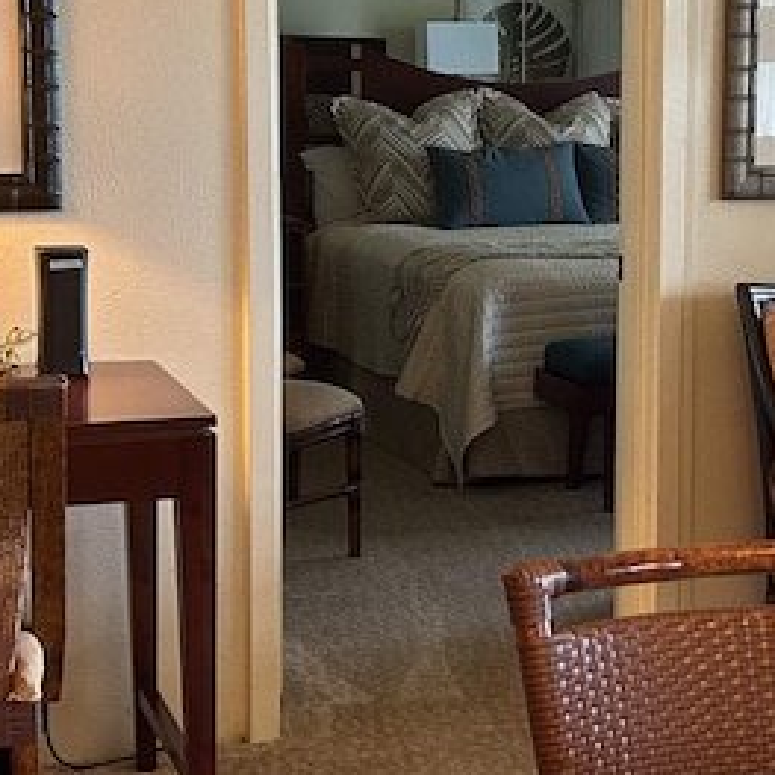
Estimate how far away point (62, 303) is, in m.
3.227
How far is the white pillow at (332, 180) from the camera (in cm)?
726.2
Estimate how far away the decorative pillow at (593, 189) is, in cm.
719.9
